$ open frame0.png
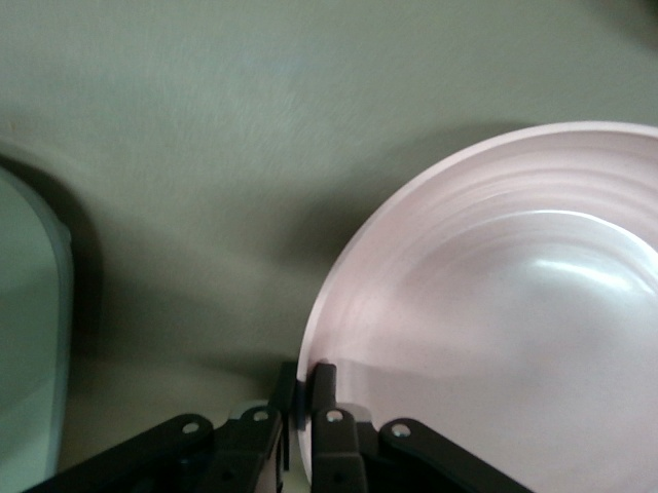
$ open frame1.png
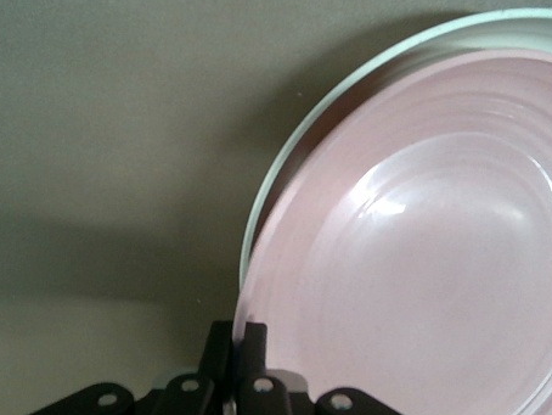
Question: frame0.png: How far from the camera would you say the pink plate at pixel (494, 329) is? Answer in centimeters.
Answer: 16.3

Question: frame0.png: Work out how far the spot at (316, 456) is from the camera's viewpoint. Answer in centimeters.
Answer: 9.3

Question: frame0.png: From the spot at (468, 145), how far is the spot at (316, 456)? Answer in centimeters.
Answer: 11.9

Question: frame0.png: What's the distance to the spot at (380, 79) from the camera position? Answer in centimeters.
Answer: 14.7

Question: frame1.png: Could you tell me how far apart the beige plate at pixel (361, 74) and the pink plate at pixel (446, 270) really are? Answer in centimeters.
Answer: 7.8

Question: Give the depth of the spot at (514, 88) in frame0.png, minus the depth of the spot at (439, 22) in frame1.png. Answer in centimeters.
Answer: -2.8

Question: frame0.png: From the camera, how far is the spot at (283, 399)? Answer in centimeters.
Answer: 13.2

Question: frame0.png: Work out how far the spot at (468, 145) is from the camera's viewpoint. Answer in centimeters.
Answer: 15.0

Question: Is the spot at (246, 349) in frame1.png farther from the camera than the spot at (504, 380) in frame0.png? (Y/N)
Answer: N

